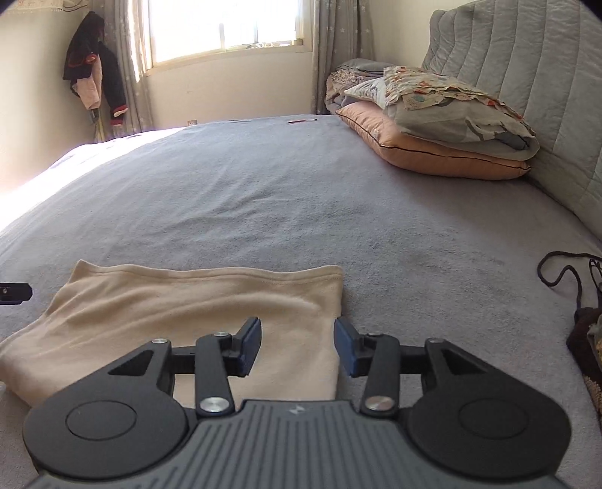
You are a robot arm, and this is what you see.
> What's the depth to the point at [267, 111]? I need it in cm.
209.9 cm.
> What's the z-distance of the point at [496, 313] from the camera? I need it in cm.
24.0 cm.
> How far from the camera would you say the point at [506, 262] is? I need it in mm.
302 mm.
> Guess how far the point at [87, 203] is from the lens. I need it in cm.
55.0 cm.
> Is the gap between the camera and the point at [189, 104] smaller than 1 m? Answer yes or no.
No.
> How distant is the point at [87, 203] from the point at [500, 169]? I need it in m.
0.995 m.
